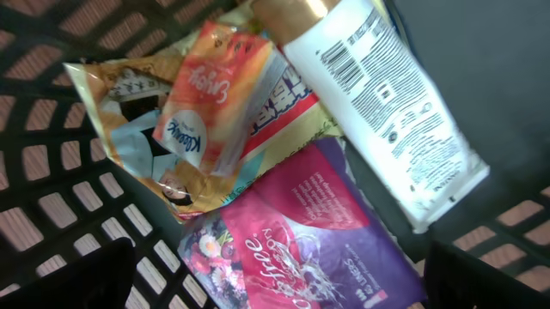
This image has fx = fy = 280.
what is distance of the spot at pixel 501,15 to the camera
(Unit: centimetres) 19.9
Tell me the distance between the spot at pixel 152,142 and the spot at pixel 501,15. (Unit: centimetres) 25.9
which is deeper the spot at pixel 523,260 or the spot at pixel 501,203 spot at pixel 501,203
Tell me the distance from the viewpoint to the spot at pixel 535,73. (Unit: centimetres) 20.5
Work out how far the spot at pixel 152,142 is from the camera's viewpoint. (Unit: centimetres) 17.6
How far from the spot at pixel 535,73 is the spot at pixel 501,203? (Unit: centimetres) 10.0
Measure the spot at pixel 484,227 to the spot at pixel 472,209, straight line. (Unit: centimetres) 1.7
